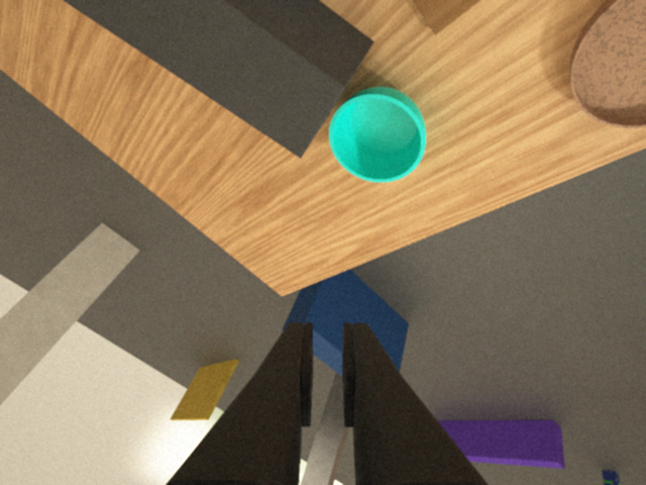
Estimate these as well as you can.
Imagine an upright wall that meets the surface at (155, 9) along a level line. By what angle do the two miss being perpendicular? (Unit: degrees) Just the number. 0
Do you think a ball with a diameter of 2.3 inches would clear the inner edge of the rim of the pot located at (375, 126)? Yep
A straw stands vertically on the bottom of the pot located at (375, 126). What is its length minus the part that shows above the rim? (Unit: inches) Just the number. 1.5
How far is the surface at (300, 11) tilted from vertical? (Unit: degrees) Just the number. 0
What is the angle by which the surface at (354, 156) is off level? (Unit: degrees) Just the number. 75
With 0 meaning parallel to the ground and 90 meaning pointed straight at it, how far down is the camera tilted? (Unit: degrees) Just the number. 40
